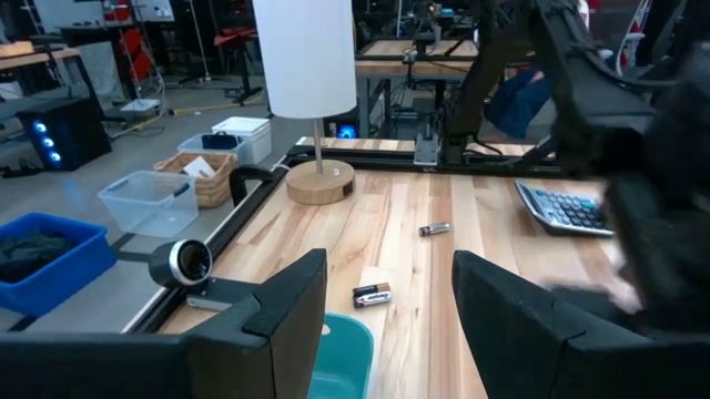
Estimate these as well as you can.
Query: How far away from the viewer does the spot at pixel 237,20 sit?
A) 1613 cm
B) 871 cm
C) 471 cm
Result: C) 471 cm
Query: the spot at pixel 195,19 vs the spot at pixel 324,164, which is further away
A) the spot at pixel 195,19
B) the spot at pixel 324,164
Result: A) the spot at pixel 195,19
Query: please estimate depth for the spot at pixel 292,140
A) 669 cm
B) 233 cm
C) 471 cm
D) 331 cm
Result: D) 331 cm
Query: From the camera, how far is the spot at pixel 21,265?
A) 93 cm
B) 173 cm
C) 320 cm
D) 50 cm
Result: B) 173 cm
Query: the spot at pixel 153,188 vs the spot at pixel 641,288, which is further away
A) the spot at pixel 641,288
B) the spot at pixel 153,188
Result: B) the spot at pixel 153,188
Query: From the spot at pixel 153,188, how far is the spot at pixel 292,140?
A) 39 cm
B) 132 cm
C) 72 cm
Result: B) 132 cm
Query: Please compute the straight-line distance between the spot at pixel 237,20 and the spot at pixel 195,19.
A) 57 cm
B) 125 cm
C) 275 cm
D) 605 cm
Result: A) 57 cm
